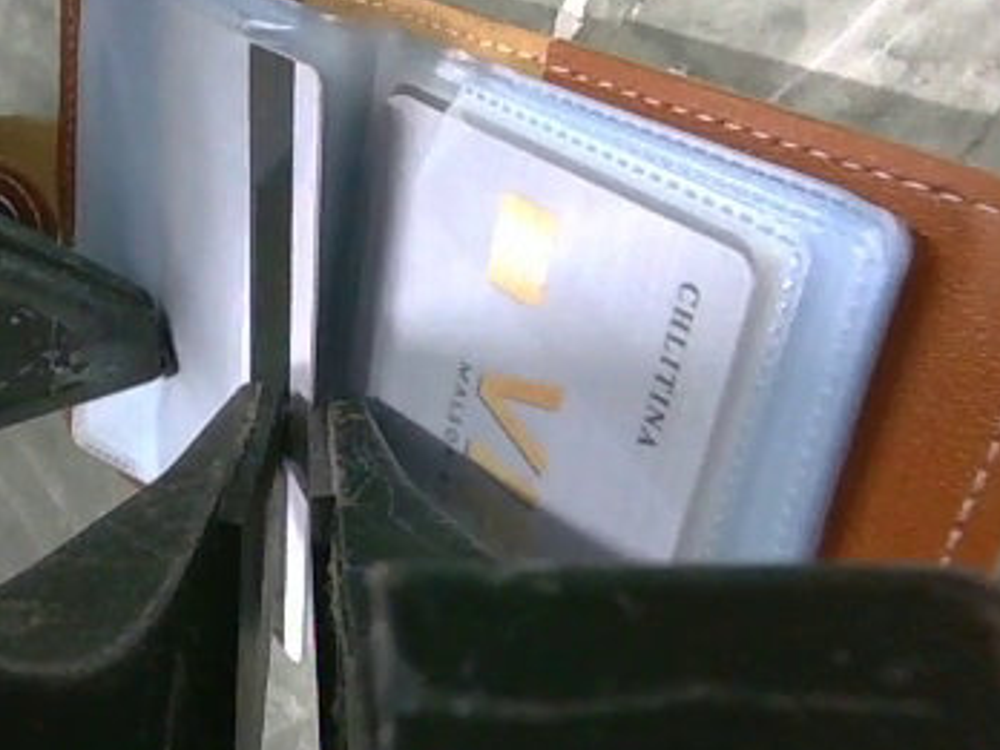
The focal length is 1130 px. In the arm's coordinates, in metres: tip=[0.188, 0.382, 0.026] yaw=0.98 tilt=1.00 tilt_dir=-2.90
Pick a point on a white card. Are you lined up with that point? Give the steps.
White card: at (553, 323)
Going straight down, the gripper lands at: (398, 375)
Offset right in the picture ~ 0.036 m
Offset up in the picture ~ 0.020 m
Picture right, in the arm's axes = (cos(yaw), sin(yaw)) = (cos(0.98), sin(0.98)) = (0.557, 0.830)
Picture up, in the arm's axes = (-sin(yaw), cos(yaw)) = (-0.830, 0.557)
Move = offset right * picture right + offset up * picture up = 0.036 * (0.557, 0.830) + 0.020 * (-0.830, 0.557) = (0.003, 0.041) m
New position = tip + move = (0.188, 0.382) + (0.003, 0.041) = (0.191, 0.423) m
Length of the move = sqrt(0.003**2 + 0.041**2) = 0.041 m
Lined up (within 0.02 m)? 0.041 >= 0.02, so no
